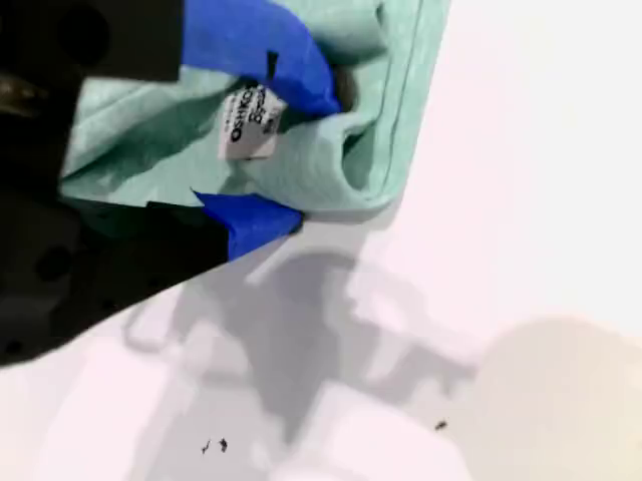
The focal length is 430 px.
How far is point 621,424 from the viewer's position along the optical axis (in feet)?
0.246

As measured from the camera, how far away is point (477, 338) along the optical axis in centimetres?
8.8

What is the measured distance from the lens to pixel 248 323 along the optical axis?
12.3cm

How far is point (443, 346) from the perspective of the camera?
0.303ft

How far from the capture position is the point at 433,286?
0.094m

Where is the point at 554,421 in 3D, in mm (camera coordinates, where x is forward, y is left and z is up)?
(80, -38, -38)

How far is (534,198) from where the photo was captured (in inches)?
3.29

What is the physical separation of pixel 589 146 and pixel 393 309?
53mm

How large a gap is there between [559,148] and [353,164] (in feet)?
0.134

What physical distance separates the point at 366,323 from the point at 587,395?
0.045m

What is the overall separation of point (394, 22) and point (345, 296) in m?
0.068

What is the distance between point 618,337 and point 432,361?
3.5 centimetres

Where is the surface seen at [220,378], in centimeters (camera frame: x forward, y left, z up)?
(12.8, 3.6, -4.7)

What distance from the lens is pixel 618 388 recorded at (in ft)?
0.247

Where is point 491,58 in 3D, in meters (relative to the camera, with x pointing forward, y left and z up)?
(0.089, -0.030, 0.039)

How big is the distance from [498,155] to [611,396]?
0.051m

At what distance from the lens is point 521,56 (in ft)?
0.282

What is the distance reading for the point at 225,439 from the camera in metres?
0.126
